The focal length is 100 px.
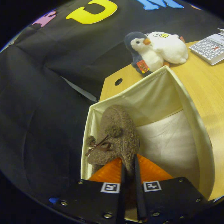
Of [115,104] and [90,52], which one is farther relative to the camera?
[90,52]

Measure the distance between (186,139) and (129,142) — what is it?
17.1 centimetres

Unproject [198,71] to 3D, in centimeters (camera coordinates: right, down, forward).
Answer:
(30.0, -17.5, 23.8)

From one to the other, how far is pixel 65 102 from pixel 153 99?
2.359 feet

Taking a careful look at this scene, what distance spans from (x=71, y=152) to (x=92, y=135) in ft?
1.923

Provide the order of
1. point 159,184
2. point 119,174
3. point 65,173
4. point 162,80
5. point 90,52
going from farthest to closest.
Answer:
point 90,52 → point 65,173 → point 162,80 → point 119,174 → point 159,184

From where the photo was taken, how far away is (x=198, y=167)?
136 mm

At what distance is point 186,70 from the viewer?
0.914 feet

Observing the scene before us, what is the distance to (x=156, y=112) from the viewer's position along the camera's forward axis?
0.234m

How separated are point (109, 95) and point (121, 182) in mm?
534

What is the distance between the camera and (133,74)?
50.1 centimetres

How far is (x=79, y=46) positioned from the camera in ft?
1.840

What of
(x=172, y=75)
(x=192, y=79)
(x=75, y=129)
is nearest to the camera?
(x=172, y=75)

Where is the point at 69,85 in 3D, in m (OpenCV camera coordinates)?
(-0.396, -0.283, 0.862)

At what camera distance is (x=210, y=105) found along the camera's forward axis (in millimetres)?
181

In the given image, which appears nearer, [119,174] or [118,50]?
[119,174]

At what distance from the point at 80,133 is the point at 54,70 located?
66.1 cm

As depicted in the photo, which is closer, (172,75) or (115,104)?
(172,75)

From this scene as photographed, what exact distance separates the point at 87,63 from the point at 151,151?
2.525 feet

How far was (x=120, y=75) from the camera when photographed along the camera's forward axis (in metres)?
0.591

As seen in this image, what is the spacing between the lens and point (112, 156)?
0.415 ft

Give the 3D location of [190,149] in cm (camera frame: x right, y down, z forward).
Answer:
(18.4, 10.3, 17.4)

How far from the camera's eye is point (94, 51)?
60.3 centimetres
